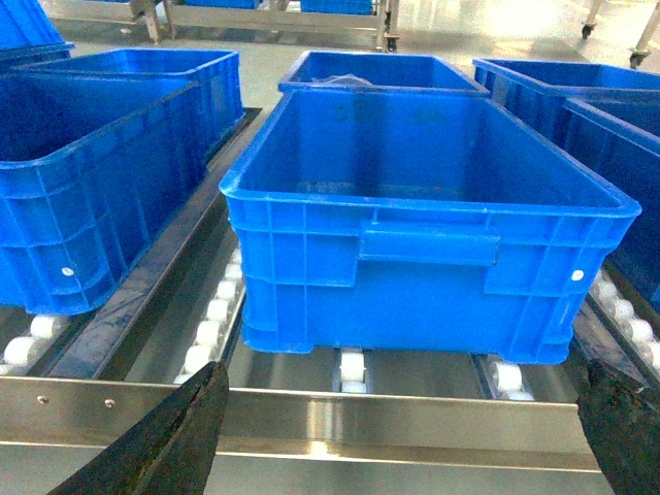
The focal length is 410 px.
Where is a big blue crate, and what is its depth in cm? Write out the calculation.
Position in the image: (404, 221)
Edge pixels: (230, 217), (623, 234)
Size in pixels = √((623 - 230)² + (234 - 217)²) = 393 px
Actual size ≈ 31.6 cm
Distance = focal length · actual size / size in pixels = 410 · 31.6 / 393 = 33.0 cm
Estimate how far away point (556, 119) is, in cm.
70.8
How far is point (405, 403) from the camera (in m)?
0.353
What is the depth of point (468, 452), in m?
0.378
